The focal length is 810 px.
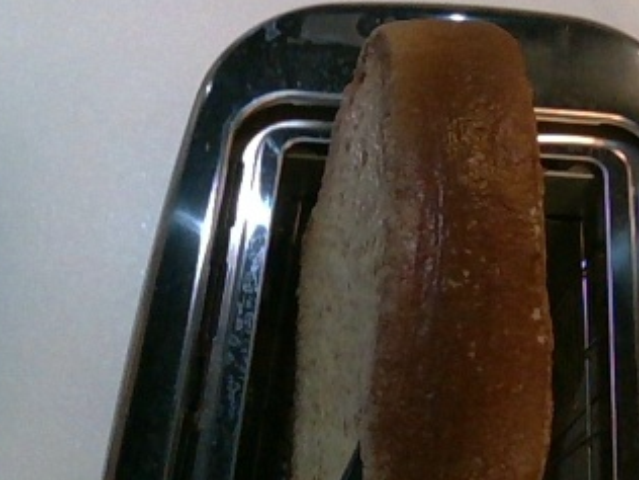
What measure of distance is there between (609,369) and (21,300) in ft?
1.046

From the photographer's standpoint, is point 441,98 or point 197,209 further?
point 197,209

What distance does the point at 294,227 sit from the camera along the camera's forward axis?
22.3cm

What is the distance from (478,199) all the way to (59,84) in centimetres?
44.8

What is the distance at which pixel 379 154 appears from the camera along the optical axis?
0.093 meters

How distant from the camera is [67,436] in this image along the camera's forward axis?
1.276 ft

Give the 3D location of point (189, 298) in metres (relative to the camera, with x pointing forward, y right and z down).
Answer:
(0.208, -0.033, 0.015)

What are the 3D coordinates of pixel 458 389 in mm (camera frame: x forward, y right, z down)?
(73, 13, 14)

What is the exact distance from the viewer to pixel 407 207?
0.269ft

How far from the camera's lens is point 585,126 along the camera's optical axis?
0.732 ft

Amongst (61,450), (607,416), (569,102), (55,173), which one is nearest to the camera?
(607,416)

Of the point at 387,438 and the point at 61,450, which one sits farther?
the point at 61,450

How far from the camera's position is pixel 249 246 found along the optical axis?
215 millimetres

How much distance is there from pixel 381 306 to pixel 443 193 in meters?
0.013

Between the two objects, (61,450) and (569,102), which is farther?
(61,450)

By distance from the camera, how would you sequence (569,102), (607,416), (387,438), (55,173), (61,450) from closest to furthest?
(387,438) → (607,416) → (569,102) → (61,450) → (55,173)

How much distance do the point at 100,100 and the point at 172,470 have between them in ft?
1.098

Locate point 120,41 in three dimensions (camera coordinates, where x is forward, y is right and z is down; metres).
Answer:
(0.499, -0.121, -0.120)

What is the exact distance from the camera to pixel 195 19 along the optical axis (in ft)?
1.655

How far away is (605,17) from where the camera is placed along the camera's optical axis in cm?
48.4

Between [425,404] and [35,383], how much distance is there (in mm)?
366

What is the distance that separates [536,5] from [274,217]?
0.337m

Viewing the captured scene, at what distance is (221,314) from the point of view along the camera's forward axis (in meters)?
0.206
